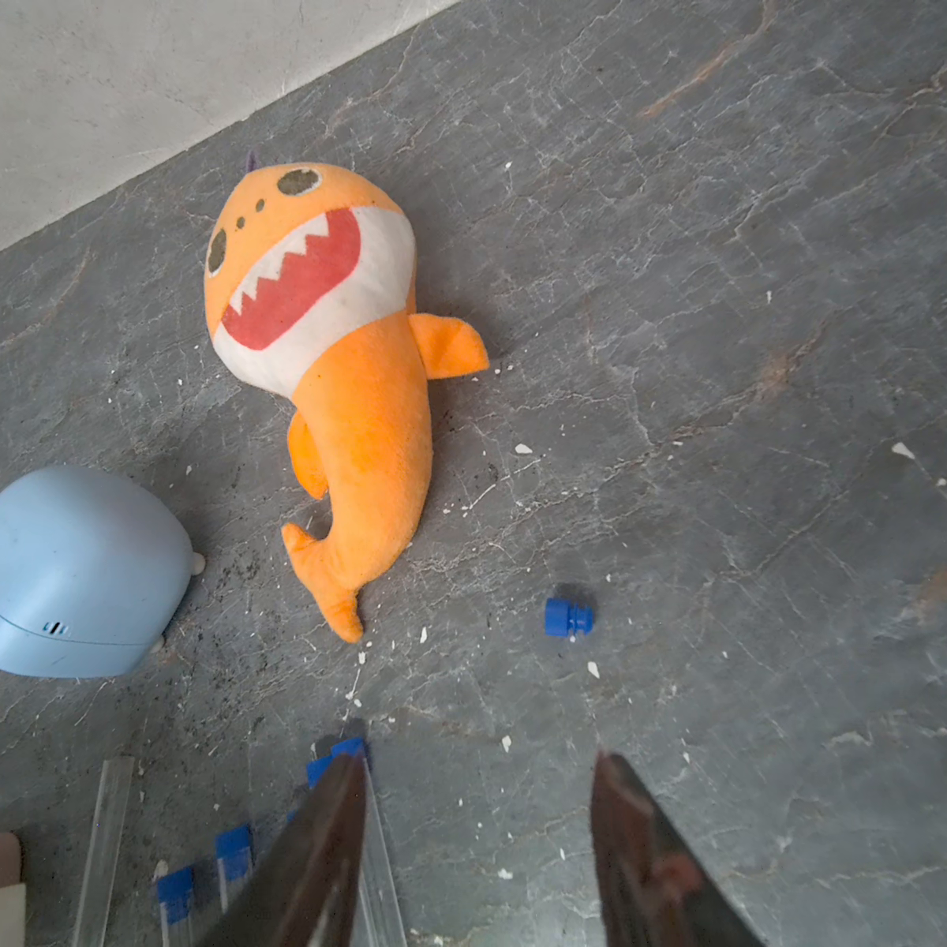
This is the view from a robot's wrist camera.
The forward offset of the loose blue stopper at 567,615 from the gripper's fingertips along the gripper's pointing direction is 121 millimeters.
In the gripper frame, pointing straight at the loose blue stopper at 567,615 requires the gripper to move down.
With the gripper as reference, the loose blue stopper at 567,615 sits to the right.
